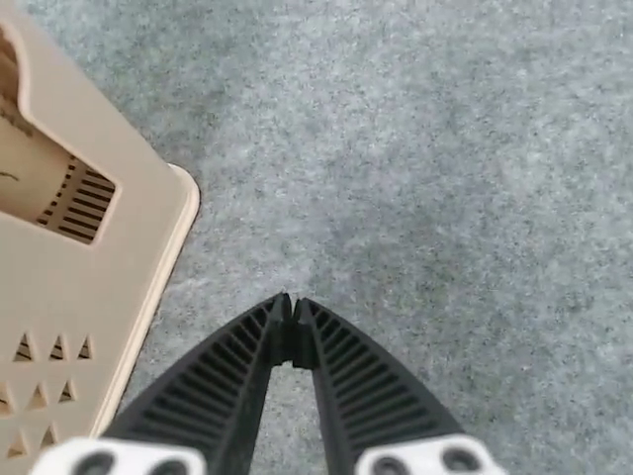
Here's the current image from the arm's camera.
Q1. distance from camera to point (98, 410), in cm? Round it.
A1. Approximately 18 centimeters

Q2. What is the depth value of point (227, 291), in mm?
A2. Approximately 196 millimeters

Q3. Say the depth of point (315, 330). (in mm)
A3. Approximately 115 millimeters

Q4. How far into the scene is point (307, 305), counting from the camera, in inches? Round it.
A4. Approximately 5 inches

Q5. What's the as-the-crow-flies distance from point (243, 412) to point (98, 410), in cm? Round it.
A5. Approximately 12 centimeters

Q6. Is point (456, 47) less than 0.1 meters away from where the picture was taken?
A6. Nope

